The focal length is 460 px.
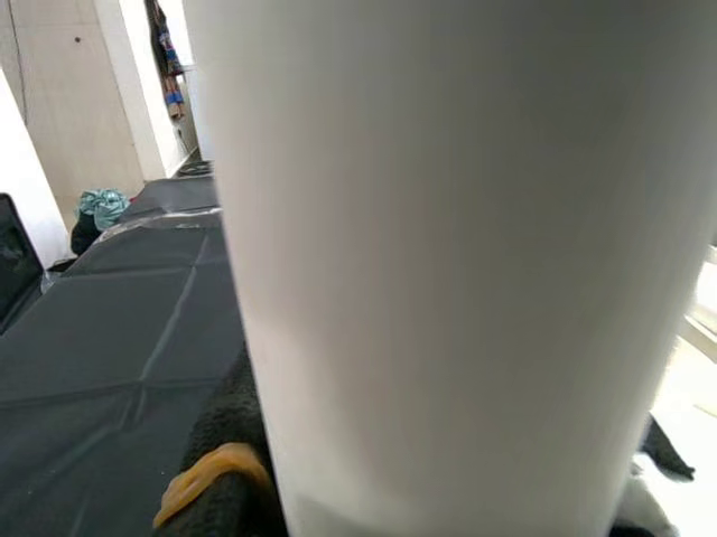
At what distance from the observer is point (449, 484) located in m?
0.063

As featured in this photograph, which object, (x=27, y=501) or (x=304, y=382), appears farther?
(x=27, y=501)

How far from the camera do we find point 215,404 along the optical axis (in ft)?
0.225

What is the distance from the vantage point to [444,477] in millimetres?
63

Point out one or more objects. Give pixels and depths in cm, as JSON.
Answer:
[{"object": "leg", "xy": [471, 257], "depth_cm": 4.7}]

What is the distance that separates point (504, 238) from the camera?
0.046m

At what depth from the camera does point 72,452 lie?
0.930 ft

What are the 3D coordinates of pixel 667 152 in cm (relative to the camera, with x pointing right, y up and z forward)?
(3.0, 1.0, 4.4)

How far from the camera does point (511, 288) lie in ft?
0.160

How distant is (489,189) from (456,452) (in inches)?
1.42

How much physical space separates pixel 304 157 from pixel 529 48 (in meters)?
0.023

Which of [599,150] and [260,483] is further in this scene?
[260,483]

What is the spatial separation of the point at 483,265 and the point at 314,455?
3.7cm

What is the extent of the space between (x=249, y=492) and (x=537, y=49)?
0.062 m

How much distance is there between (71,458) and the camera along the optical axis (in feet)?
0.915

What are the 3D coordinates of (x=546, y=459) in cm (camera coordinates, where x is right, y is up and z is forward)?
(2.5, -2.7, 6.1)

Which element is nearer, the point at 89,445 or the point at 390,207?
the point at 390,207

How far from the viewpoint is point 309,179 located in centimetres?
4.7
